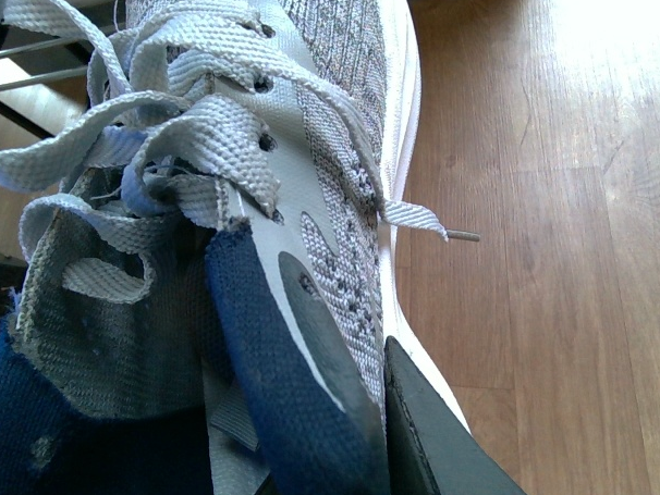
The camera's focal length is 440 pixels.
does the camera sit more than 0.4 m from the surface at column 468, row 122 yes
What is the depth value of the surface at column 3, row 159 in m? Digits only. 0.074
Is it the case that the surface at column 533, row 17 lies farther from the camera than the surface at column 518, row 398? yes
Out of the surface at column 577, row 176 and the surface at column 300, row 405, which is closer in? surface at column 300, row 405
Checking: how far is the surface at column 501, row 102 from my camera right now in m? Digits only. 0.562
